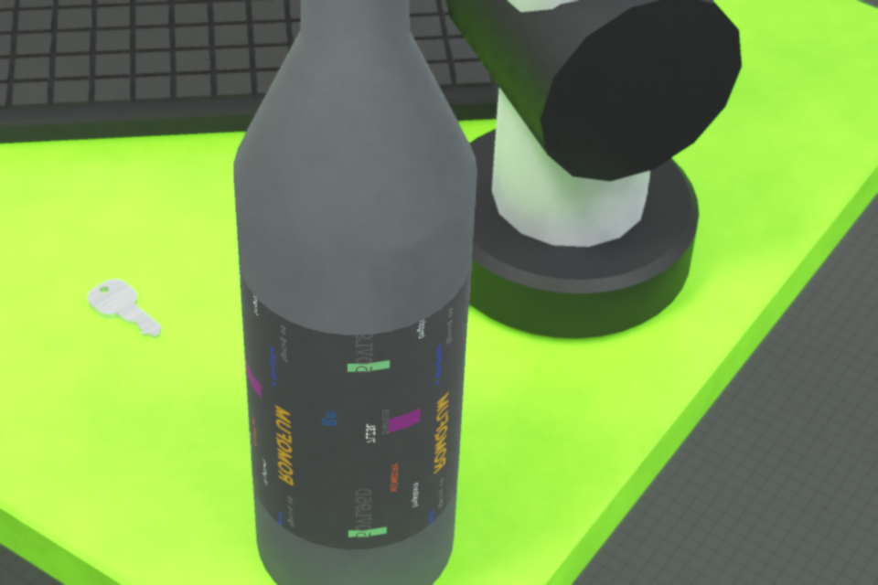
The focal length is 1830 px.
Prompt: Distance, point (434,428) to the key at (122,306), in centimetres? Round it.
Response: 21 centimeters

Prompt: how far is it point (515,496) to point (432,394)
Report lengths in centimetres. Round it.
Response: 13 centimeters

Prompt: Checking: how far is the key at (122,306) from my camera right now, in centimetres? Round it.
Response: 78 centimeters

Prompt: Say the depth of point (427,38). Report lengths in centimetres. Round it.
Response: 90 centimeters

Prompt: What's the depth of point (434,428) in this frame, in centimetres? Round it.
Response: 62 centimeters

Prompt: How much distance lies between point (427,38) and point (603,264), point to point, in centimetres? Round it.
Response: 19 centimeters

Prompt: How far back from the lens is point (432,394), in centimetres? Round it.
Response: 60 centimeters

